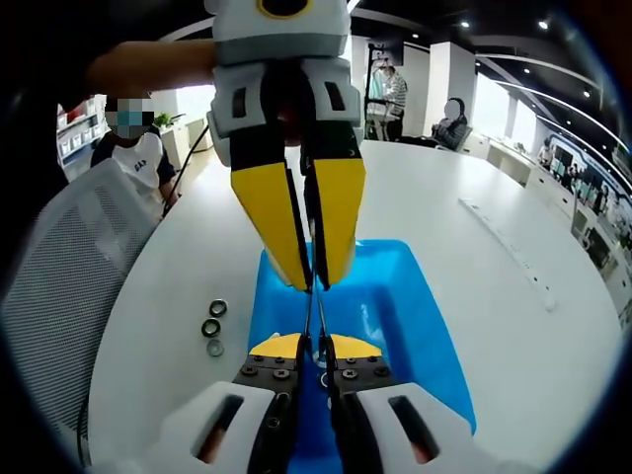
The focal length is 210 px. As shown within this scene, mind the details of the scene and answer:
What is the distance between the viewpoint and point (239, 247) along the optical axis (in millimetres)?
240

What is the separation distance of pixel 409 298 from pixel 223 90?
0.620 feet

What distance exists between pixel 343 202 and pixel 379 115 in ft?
7.403

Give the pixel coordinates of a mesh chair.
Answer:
(59, 268)

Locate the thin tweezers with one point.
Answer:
[314, 290]

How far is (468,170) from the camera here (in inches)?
21.54

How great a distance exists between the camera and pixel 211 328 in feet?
0.515

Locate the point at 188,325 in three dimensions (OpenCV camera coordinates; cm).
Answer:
(-12.1, 7.8, 15.5)

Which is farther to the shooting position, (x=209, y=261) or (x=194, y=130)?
(x=194, y=130)

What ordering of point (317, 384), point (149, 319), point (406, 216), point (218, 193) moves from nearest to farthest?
point (317, 384) → point (149, 319) → point (406, 216) → point (218, 193)

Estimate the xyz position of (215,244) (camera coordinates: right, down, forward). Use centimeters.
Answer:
(-13.0, 0.4, 24.4)

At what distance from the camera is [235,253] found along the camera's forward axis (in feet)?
0.762

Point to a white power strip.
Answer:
(504,242)

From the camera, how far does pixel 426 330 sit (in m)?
0.124

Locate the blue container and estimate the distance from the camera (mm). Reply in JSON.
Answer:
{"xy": [405, 297], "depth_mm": 158}

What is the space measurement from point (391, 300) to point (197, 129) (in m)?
4.271

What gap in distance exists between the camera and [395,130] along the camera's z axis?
210.0cm

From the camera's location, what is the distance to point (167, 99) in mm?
2708

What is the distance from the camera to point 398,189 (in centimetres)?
37.3

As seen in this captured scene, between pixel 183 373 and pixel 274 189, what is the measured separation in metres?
0.167

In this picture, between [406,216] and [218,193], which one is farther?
[218,193]
